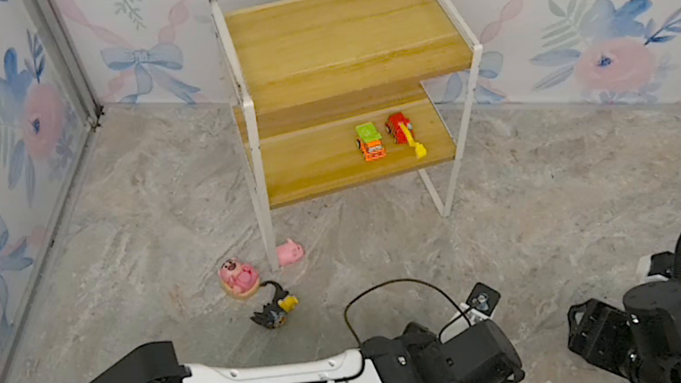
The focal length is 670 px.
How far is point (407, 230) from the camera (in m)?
1.07
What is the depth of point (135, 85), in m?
1.23
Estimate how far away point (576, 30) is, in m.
1.14
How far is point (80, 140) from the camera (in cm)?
125.1
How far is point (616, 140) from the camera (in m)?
1.20
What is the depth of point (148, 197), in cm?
110.7
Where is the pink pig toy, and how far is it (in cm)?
(289, 252), 101.5 cm
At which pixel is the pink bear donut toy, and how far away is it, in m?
(238, 279), 0.977 m
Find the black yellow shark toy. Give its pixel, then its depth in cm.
(277, 309), 94.6 cm
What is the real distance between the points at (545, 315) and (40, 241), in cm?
82.1
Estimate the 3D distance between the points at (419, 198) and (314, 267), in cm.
21.2
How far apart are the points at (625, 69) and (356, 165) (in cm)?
57.8
